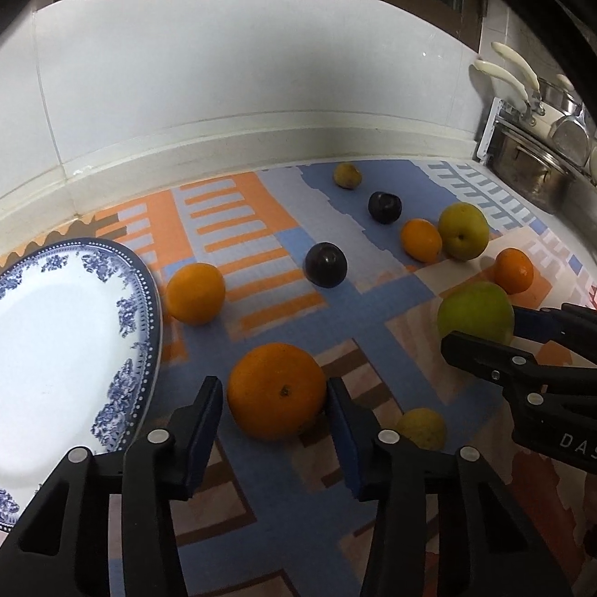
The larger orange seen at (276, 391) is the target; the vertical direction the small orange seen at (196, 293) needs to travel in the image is down.
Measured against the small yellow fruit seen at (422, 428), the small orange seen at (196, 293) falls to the left in the image.
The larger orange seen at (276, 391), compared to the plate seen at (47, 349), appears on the right side in the image.
